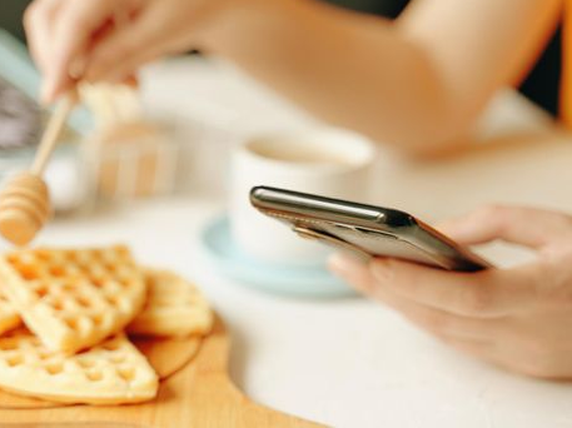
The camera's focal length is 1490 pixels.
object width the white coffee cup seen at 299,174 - 8.9 centimeters
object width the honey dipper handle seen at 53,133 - 0.9 centimeters
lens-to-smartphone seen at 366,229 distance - 72.4 centimeters
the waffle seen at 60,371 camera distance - 77.8 centimeters
